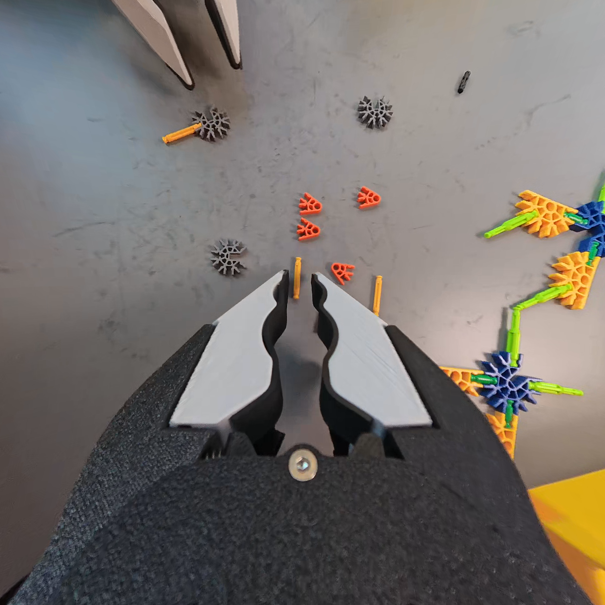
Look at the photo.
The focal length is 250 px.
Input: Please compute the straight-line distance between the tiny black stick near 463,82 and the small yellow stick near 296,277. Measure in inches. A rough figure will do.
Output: 7
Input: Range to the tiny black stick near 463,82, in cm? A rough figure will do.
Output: 17
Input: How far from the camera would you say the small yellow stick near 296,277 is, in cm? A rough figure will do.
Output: 16
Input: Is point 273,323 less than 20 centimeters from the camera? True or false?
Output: True
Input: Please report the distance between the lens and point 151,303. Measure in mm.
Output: 152
